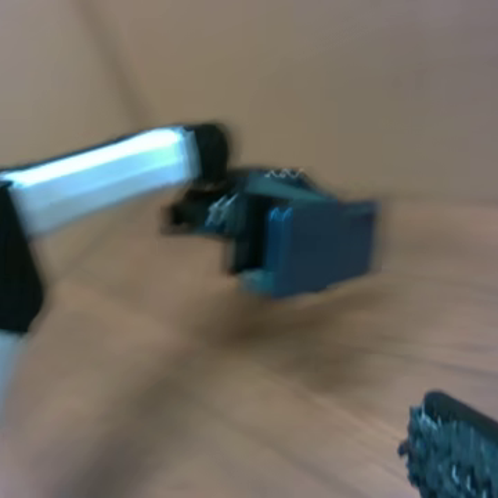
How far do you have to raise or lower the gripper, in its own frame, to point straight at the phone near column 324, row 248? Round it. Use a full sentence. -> The TCP, moving up or down in the gripper frame to center on the phone near column 324, row 248, needs to go 9 centimeters down.
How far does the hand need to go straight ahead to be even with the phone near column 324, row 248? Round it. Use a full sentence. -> In the pointing direction, the distance still to close between the jaws and the phone near column 324, row 248 is 27 centimeters.
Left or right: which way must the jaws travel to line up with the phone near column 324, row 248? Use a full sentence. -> Relative to the end effector, the phone near column 324, row 248 falls on the right.
